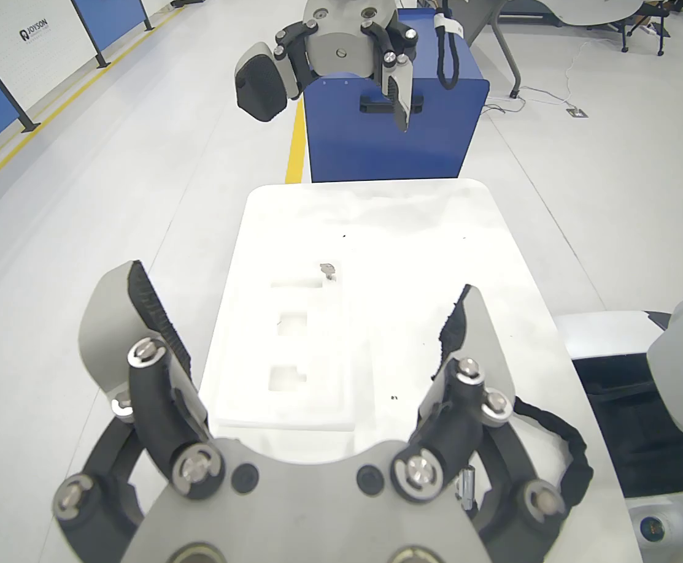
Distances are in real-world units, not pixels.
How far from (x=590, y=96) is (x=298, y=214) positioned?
2921mm

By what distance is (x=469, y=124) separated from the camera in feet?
2.288

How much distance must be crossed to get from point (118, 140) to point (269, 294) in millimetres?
2463

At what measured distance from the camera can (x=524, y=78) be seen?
97.41 inches

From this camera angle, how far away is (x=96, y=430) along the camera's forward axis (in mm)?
937

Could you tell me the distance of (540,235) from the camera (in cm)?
149.0

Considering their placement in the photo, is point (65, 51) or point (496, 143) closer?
point (496, 143)

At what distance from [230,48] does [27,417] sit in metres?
3.788

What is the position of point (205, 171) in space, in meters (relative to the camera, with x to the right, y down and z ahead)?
(-0.875, -0.711, 1.783)

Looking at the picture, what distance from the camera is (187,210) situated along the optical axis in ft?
5.196

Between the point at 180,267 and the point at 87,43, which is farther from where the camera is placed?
the point at 87,43

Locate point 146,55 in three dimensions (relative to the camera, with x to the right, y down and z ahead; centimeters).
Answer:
(-234.8, -275.1, 311.0)

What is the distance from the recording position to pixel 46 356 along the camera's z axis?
107.9cm

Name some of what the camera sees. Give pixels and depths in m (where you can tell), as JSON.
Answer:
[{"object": "key", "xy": [327, 271], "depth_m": 0.562}, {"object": "blue cabinet", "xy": [388, 127]}]

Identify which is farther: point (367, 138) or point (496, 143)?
point (496, 143)

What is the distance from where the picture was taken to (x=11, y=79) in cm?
200.7

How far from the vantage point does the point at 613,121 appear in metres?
2.100

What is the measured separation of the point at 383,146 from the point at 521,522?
0.798 meters
